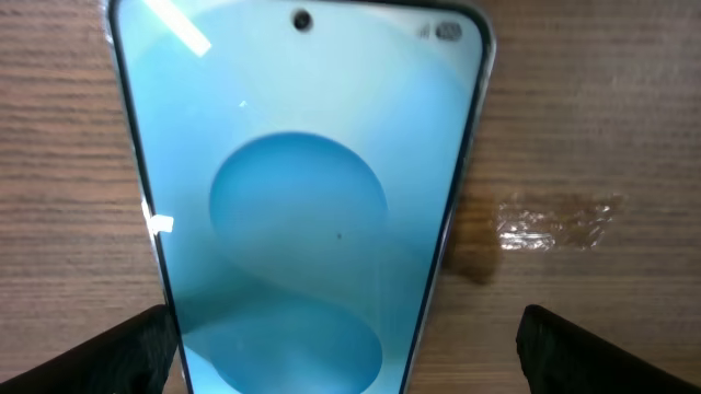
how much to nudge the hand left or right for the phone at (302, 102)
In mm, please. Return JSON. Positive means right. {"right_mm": -9}
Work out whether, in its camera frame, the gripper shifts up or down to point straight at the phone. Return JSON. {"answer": "up"}
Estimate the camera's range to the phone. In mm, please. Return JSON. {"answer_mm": 74}
